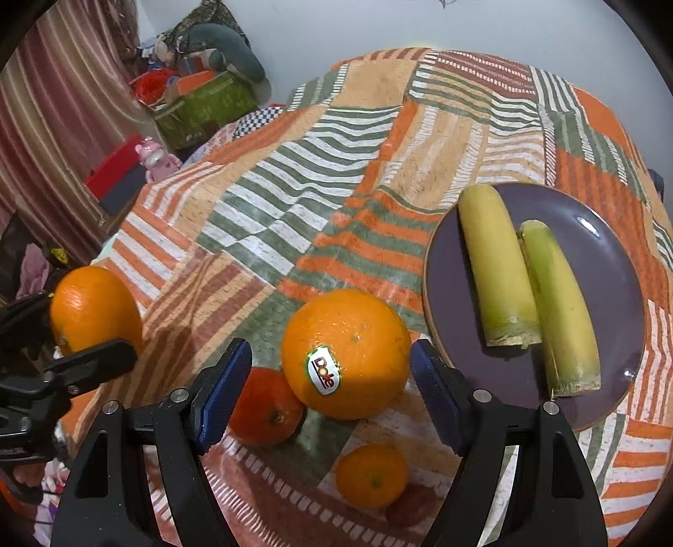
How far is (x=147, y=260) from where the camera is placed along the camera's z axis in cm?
22.8

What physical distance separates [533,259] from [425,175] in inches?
5.09

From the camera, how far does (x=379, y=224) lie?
197mm

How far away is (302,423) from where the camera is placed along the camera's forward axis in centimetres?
13.4

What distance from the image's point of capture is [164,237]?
9.22 inches

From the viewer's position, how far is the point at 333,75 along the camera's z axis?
0.348 m

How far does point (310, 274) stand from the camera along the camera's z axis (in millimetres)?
191

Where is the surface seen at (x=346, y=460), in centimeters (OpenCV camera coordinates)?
(0.8, 8.6, 10.1)

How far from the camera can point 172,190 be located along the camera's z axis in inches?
9.25

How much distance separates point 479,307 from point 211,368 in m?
0.141

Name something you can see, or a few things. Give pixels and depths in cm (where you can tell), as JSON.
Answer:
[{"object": "dark plate", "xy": [606, 261]}, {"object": "red fruit", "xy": [265, 407], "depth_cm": 11.6}, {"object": "stickered orange", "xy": [345, 353], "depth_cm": 10.6}, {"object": "curtain", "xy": [55, 126]}, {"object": "small orange", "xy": [372, 475], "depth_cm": 9.0}]

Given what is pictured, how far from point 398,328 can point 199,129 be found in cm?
141.1

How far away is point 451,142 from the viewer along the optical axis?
0.790 feet

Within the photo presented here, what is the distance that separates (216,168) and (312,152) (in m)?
0.118

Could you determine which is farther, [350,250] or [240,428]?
[350,250]

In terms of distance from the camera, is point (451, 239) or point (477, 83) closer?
point (451, 239)

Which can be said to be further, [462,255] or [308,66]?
[308,66]

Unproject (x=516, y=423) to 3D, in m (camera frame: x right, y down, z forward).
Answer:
(0.058, 0.045, 0.055)
